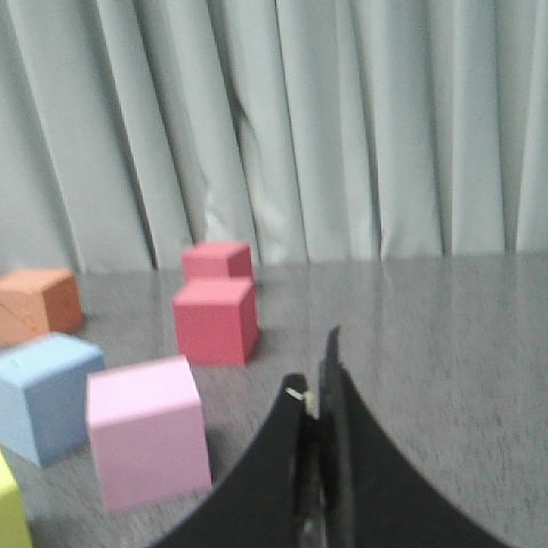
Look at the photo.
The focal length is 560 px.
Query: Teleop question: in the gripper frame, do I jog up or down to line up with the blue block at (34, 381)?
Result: down
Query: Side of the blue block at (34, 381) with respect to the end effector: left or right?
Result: left
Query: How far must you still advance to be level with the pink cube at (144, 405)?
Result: 17.8 cm
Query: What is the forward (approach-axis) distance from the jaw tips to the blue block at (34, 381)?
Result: 21.8 cm
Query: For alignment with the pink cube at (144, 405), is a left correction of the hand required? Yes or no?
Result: yes
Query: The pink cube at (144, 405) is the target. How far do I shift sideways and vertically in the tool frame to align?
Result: 9.9 cm left, 12.3 cm down
